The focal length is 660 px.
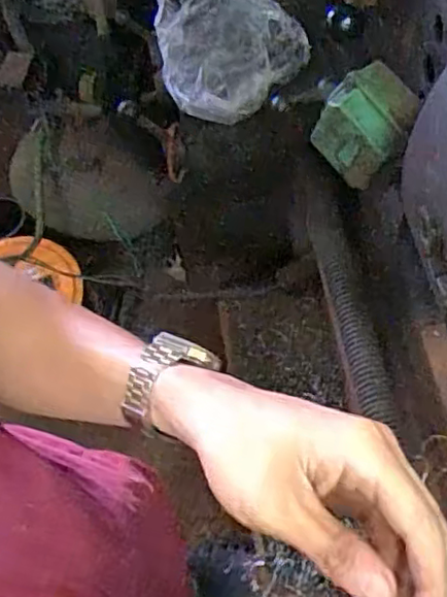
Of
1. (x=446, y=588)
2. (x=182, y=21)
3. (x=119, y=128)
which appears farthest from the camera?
(x=119, y=128)

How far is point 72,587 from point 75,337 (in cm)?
14.3

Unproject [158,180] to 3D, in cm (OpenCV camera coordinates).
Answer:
(-12.0, -21.8, 122.4)

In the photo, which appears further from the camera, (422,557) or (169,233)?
(169,233)

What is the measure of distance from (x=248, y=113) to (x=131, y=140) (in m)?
0.441

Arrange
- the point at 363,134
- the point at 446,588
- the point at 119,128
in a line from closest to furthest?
the point at 446,588 < the point at 363,134 < the point at 119,128

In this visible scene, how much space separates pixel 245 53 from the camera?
0.843 meters

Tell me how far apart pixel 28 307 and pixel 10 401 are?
6.1 centimetres

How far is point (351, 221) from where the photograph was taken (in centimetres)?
86.3

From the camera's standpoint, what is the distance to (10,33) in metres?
1.136

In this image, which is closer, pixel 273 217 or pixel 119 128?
pixel 273 217

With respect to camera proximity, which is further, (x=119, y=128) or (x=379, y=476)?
(x=119, y=128)

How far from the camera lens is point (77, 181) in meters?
1.293

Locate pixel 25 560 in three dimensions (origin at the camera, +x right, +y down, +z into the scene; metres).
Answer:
(-0.103, 0.136, 0.388)

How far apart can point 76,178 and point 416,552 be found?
1127 mm

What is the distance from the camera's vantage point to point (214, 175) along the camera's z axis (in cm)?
94.6

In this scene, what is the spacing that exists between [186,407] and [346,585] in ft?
0.348

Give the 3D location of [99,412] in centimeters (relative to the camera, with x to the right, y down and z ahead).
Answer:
(-6.8, 6.2, 39.2)

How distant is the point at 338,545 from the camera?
28.8 centimetres

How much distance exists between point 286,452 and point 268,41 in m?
0.693

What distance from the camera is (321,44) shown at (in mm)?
830

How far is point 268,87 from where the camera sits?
32.27 inches

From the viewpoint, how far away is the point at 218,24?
842 millimetres
